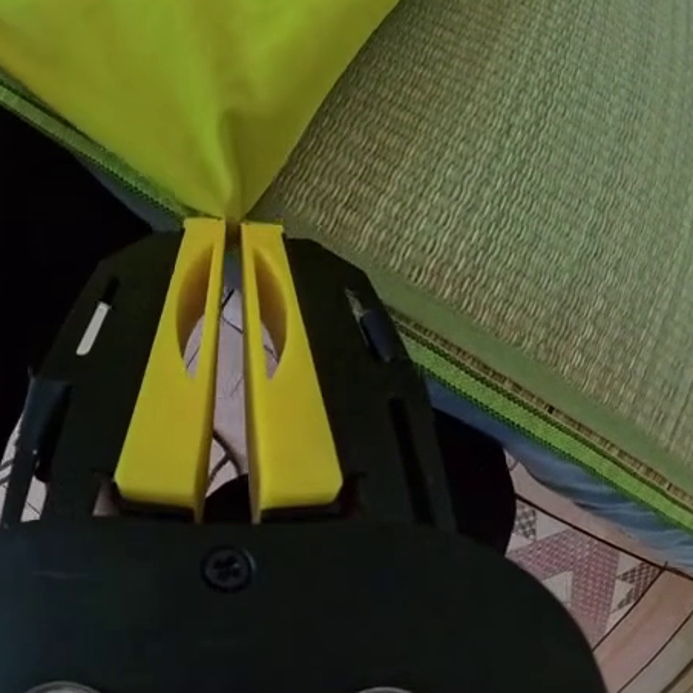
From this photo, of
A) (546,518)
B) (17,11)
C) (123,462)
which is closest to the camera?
(123,462)

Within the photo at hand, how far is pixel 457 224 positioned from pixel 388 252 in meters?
0.042

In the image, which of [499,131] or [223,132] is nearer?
[223,132]

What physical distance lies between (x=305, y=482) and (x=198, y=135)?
18.6cm

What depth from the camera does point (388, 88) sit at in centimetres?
22.1

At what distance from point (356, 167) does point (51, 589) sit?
0.224m

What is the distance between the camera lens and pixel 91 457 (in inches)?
2.42

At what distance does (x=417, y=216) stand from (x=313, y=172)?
6.1cm

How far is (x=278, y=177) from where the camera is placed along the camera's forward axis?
0.216 metres

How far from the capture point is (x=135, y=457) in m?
0.064

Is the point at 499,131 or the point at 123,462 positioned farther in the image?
the point at 499,131

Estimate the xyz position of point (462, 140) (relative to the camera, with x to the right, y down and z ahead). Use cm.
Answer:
(7.1, -11.1, 22.6)

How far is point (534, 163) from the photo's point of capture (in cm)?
23.0

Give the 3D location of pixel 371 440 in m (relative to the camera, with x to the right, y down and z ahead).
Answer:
(0.005, 0.016, 0.076)

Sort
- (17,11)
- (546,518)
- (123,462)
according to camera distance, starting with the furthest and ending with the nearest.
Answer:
(546,518)
(17,11)
(123,462)

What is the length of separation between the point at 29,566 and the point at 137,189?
0.718ft

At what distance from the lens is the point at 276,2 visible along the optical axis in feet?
0.588

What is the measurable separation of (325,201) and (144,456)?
18.4 centimetres

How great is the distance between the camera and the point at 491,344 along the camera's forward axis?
23.5 centimetres

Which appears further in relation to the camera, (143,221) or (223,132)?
(143,221)

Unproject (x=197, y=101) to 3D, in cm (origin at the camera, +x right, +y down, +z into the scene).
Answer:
(-7.2, -12.2, 18.3)

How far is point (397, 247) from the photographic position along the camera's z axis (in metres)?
0.226

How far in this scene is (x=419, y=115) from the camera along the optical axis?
22.3 cm
